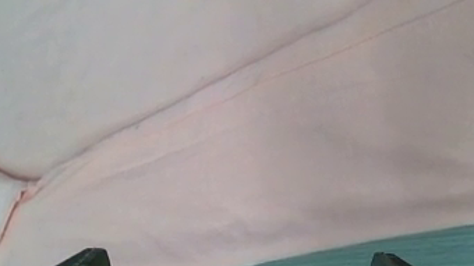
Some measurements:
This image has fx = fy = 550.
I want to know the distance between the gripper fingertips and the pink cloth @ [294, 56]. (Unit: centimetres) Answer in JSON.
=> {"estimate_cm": 18.9}
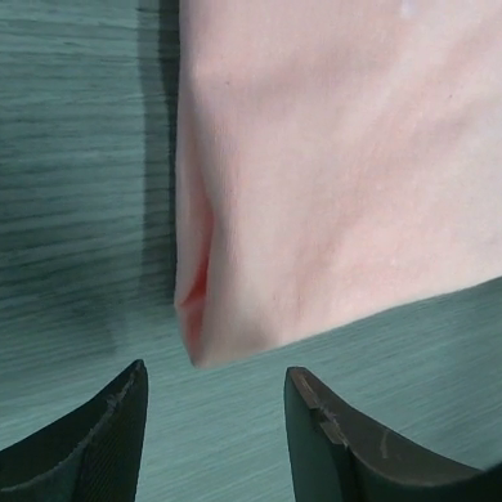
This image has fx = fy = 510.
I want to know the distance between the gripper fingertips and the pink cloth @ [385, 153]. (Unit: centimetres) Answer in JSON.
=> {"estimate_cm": 8.5}
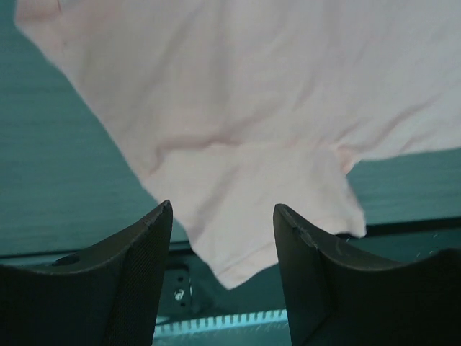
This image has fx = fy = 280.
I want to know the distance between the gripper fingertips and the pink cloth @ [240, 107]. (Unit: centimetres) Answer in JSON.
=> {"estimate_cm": 14.1}
